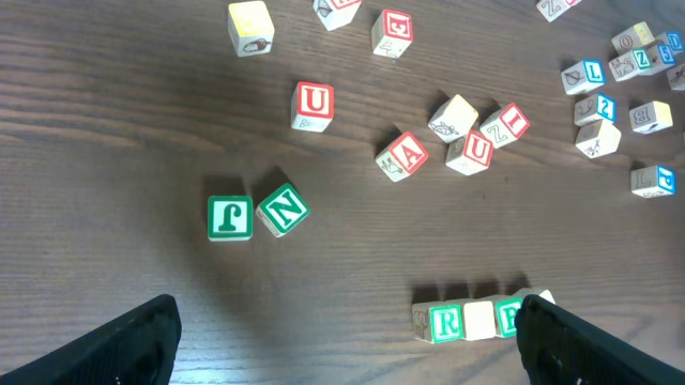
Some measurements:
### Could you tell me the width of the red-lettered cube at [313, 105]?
roughly 0.034 m

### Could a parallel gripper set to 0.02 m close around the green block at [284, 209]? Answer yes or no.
No

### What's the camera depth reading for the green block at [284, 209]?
Somewhere near 0.262 m.

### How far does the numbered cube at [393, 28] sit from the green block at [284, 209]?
About 0.203 m apart.

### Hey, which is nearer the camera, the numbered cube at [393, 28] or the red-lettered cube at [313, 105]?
The red-lettered cube is in front.

